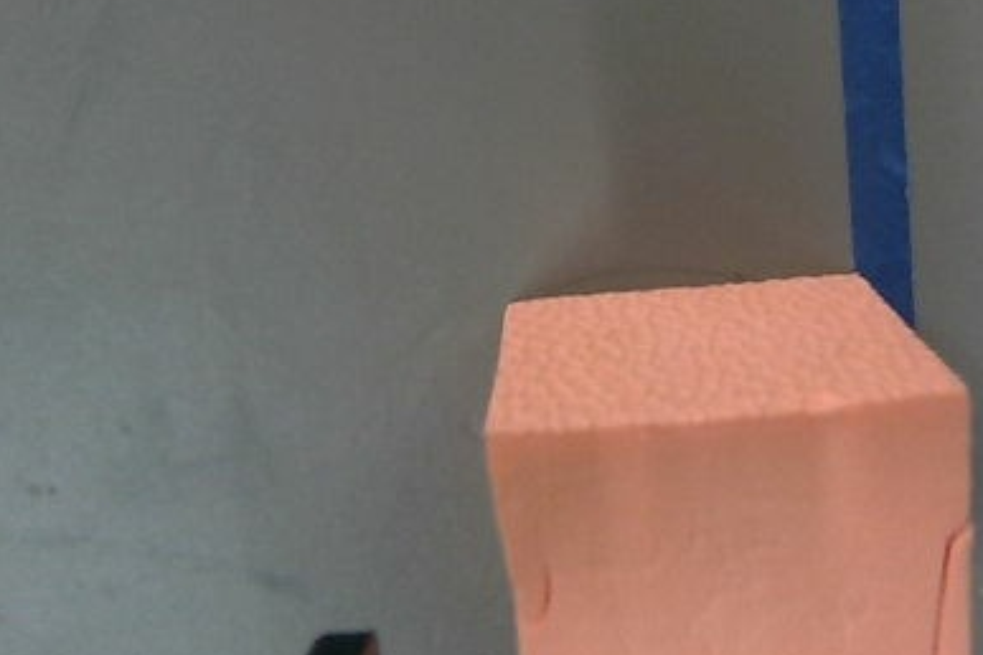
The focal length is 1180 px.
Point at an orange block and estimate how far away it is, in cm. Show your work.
Position in the image: (727, 465)
Endpoints: (510, 567), (969, 552)
Size in the image = sqrt((969 - 510)**2 + (567 - 552)**2) = 459 px
Actual size ~ 5.6 cm
Distance = focal length * actual size / size in the image = 1180 * 5.6 / 459 = 14.4 cm
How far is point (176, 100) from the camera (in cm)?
18.6
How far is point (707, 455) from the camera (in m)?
0.14
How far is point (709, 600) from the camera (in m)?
0.14
